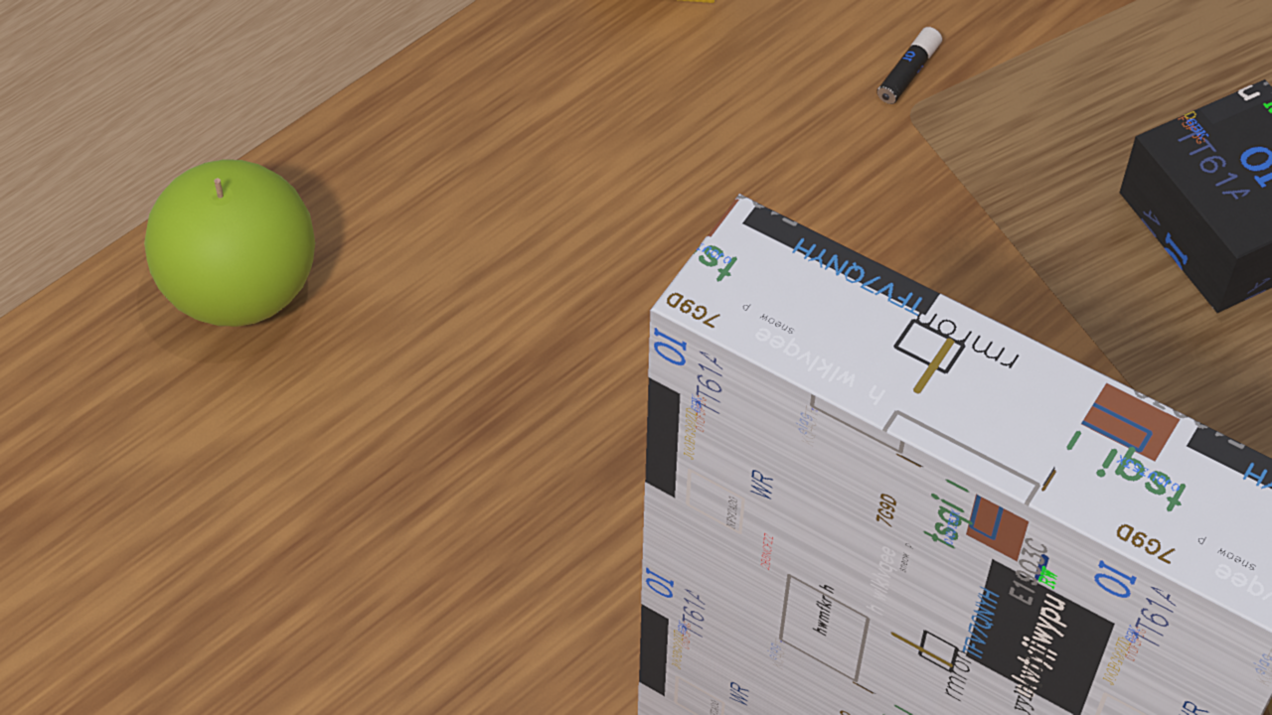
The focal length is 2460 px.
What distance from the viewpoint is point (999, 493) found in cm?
69.5

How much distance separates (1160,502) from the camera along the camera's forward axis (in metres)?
0.692

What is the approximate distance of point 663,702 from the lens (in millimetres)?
933

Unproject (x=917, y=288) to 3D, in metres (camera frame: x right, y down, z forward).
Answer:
(0.084, -0.021, 0.732)

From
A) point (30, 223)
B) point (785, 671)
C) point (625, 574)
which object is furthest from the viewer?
point (30, 223)

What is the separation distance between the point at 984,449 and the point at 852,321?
5.7cm

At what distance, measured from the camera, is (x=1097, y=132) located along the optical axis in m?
1.126

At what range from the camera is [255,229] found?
1014mm

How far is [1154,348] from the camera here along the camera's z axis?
1060 millimetres

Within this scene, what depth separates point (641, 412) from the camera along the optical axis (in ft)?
3.409

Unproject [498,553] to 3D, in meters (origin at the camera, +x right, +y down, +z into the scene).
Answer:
(-0.056, 0.080, 1.000)

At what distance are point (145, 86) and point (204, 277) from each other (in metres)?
1.003

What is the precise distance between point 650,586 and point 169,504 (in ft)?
0.806

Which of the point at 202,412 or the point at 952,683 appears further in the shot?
the point at 202,412

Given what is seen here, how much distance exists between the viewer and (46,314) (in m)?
1.063

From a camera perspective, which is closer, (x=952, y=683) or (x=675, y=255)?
(x=952, y=683)

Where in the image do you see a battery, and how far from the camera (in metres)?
(909,66), 1.134 metres

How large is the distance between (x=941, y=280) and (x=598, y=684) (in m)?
0.247
